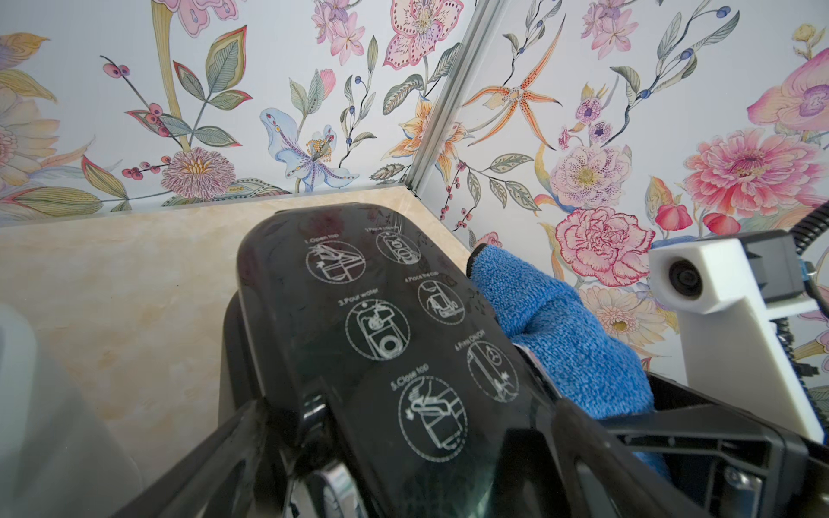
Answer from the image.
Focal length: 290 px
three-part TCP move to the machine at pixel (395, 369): left by 0.5 cm, up by 1.9 cm, forward by 0.1 cm
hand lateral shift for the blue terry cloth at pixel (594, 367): right by 8.3 cm
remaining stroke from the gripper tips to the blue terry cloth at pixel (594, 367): 3.3 cm
